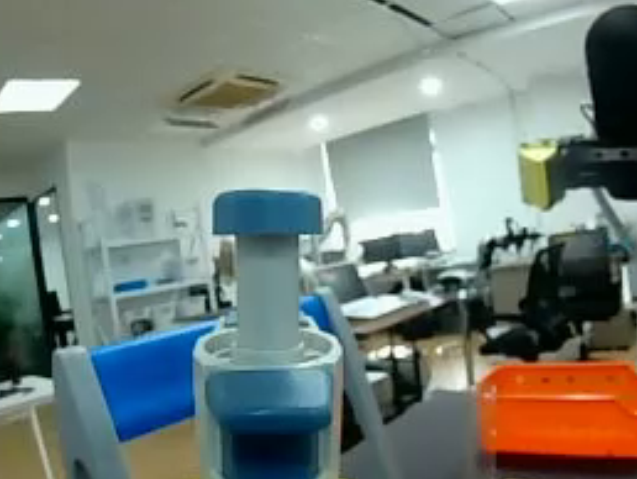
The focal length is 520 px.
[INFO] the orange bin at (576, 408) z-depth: 59 centimeters
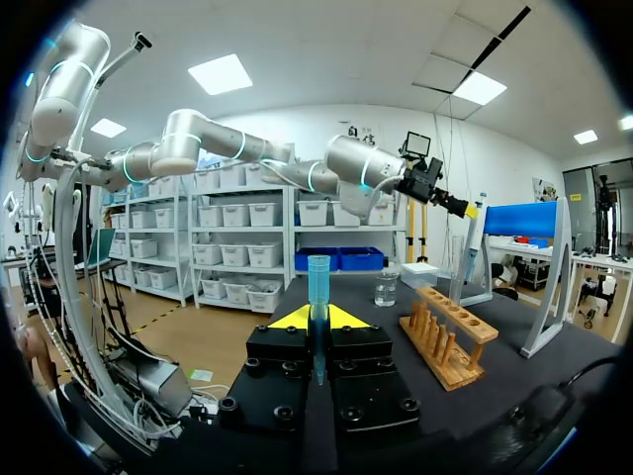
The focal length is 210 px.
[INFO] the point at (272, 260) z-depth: 206 centimeters
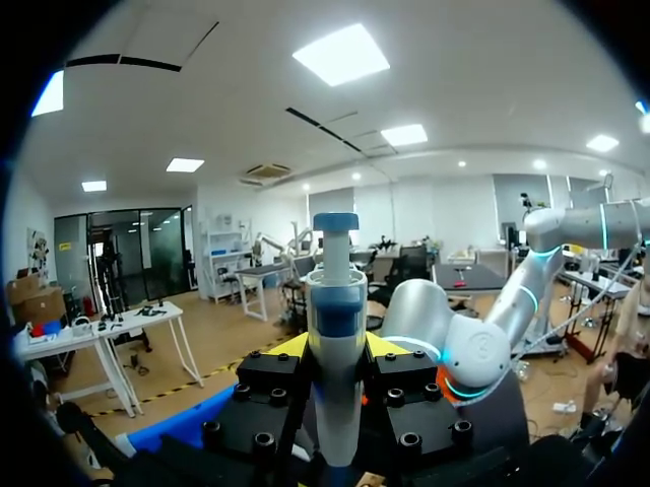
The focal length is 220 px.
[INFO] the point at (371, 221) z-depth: 547 centimeters
